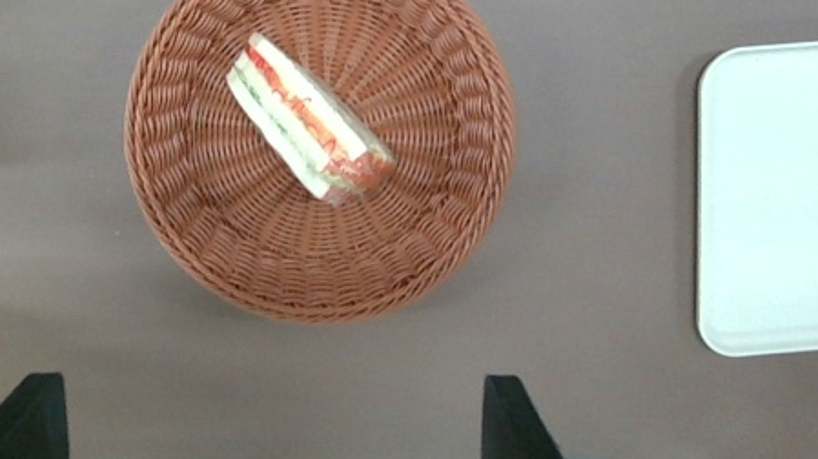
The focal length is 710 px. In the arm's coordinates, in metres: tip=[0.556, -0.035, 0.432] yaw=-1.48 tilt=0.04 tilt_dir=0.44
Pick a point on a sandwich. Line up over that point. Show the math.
Sandwich: pixel (306, 122)
Where the gripper would land: (317, 178)
Gap right in the image: about -0.007 m
Gap up in the image: about 0.035 m
Image right, in the arm's axes = (cos(yaw), sin(yaw)) = (cos(-1.48), sin(-1.48)) = (0.091, -0.996)
Image up, in the arm's axes = (-sin(yaw), cos(yaw)) = (0.996, 0.091)
Move = gap right * image right + gap up * image up = -0.007 * (0.091, -0.996) + 0.035 * (0.996, 0.091) = (0.034, 0.010) m
Target = tip + move = (0.556, -0.035) + (0.034, 0.010) = (0.590, -0.025) m
Distance to move = sqrt(0.034^2 + 0.010^2) = 0.035 m
Lined up before the move (within 0.02 m)? 0.035 >= 0.02, so no
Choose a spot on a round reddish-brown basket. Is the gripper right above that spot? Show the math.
Round reddish-brown basket: pixel (183, 206)
Where the gripper would land: (317, 178)
Gap right in the image: about -0.111 m
Gap up in the image: about -0.037 m
Image right, in the arm's axes = (cos(yaw), sin(yaw)) = (cos(-1.48), sin(-1.48)) = (0.091, -0.996)
Image up, in the arm's axes = (-sin(yaw), cos(yaw)) = (0.996, 0.091)
Move = gap right * image right + gap up * image up = -0.111 * (0.091, -0.996) + (-0.037) * (0.996, 0.091) = (-0.047, 0.107) m
Target = tip + move = (0.556, -0.035) + (-0.047, 0.107) = (0.509, 0.072) m
Distance to move = sqrt((-0.047)^2 + 0.107^2) = 0.117 m
Lined up (within 0.02 m)? 0.117 >= 0.02, so no
